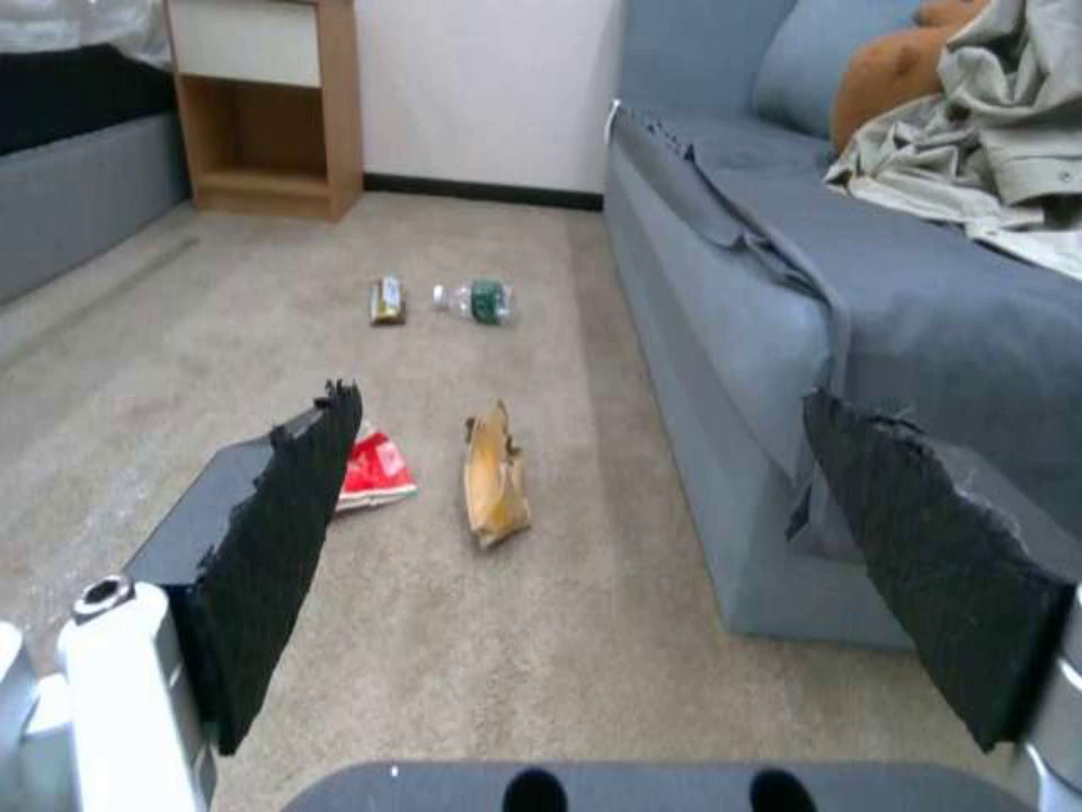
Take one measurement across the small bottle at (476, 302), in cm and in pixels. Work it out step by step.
Physical span ≈ 17.8 cm
Edges: (434, 302), (513, 302)
Apparent span = 513 - 434 = 79 px
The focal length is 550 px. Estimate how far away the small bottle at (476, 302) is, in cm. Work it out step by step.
Distance from the camera = focal length * physical span / apparent span = 550 * 17.8 / 79 = 123.9 cm
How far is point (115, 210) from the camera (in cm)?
130.2
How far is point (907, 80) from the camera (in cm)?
82.3
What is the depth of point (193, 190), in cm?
155.3
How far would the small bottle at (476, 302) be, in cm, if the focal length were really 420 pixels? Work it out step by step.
Distance from the camera = focal length * physical span / apparent span = 420 * 17.8 / 79 = 94.6 cm
